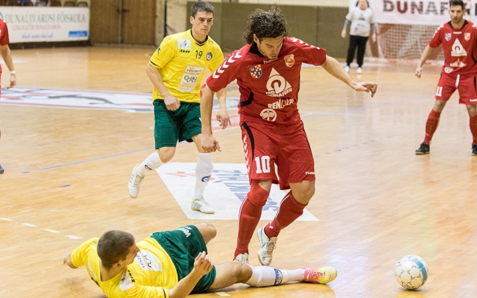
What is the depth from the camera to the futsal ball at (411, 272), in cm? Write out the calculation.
Edge pixels: (411, 254), (411, 289)
Actual span across the view ≈ 23.5 cm
Apparent span = 289 − 254 = 35 px
Focal length ≈ 1450 px
Distance = focal length × actual span ÷ apparent span = 1450 × 23.5 ÷ 35 = 973.6 cm
